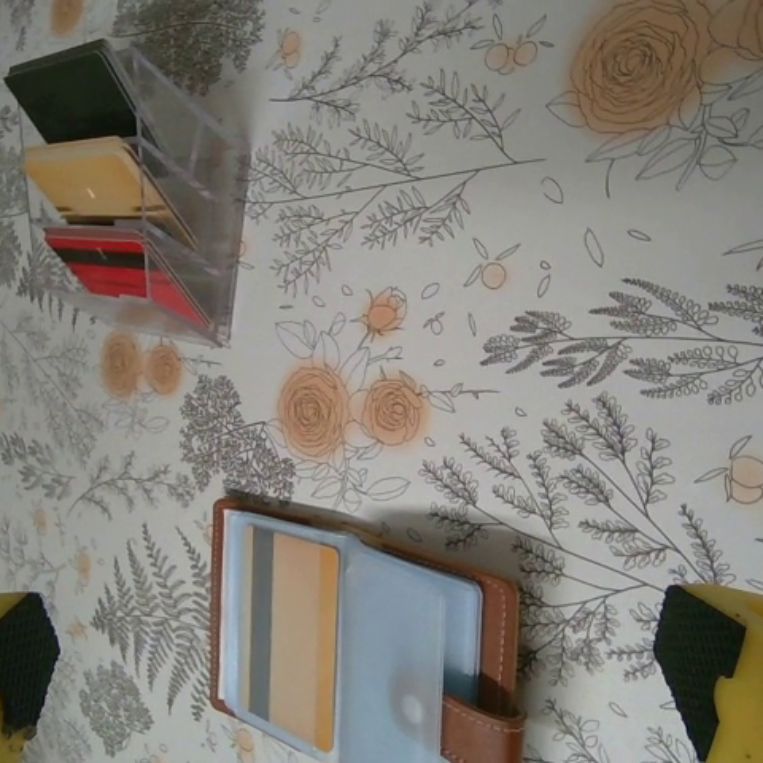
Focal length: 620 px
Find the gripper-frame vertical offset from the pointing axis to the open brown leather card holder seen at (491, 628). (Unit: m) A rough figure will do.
Down: 0.08 meters
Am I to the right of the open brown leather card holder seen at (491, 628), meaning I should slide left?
No
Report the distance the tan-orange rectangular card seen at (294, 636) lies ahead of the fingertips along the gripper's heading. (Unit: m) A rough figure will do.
0.12 meters
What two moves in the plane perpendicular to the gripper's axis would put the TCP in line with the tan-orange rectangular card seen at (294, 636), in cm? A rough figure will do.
Left: 2 centimeters and down: 14 centimeters
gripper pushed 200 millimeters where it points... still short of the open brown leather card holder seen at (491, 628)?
No
